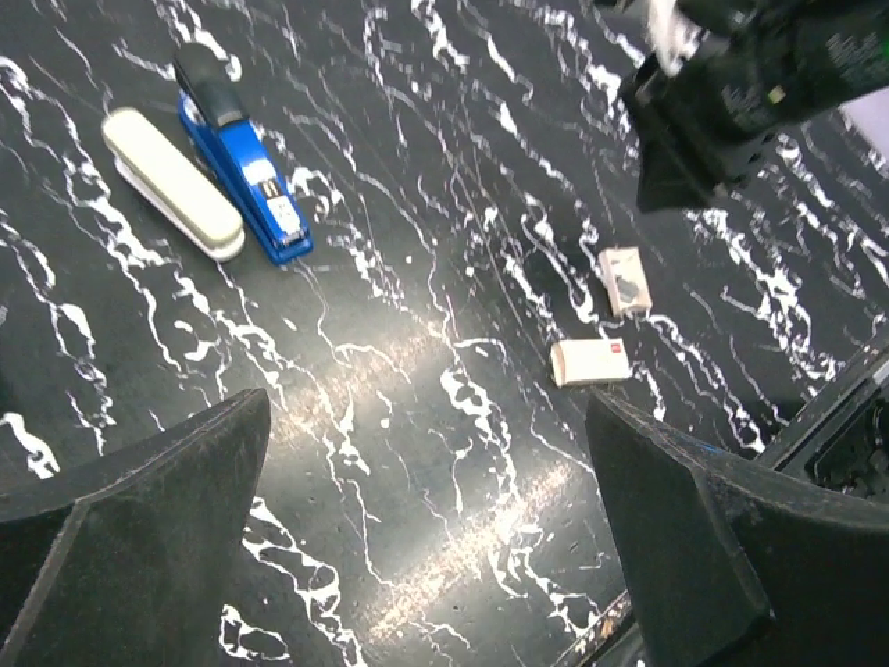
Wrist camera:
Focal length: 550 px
### how far left or right do the fingers have to go to be in line with the cream stapler-like bar at pixel (149, 163)
(1) right by 17.8 cm
(2) left by 17.8 cm
2

### how far in front of the tool tip is the cream stapler-like bar at pixel (149, 163), along the approach
(1) 37.7 cm
(2) 22.0 cm
2

### Say the depth of the blue stapler at pixel (214, 117).
(1) 68.7 cm
(2) 18.3 cm
(3) 133.0 cm
(4) 35.5 cm
4

### The blue stapler at pixel (214, 117) sits on which side of the fingers, left or right?
(1) right
(2) left
2

